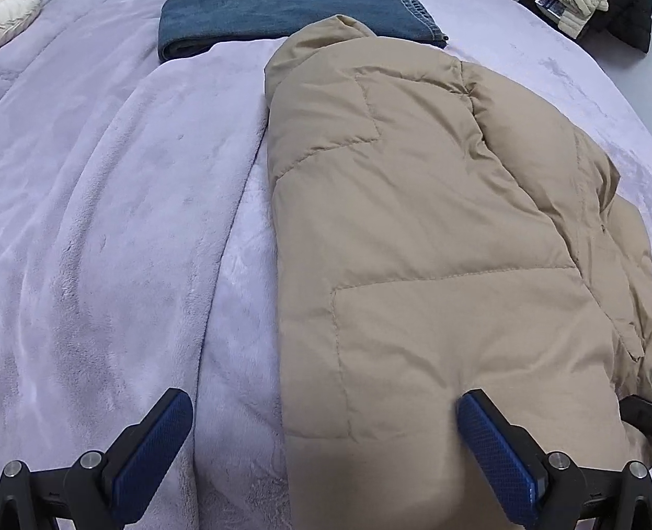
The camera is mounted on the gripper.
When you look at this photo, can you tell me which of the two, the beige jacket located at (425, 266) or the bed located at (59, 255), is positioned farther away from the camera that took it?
the bed
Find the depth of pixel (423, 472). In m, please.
I'd estimate 0.09 m.
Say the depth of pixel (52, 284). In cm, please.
It's roughly 17 cm from the lens.
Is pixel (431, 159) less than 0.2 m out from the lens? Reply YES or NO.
YES
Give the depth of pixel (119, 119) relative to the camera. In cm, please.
About 24 cm.
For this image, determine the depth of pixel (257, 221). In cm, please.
It's about 23 cm away.
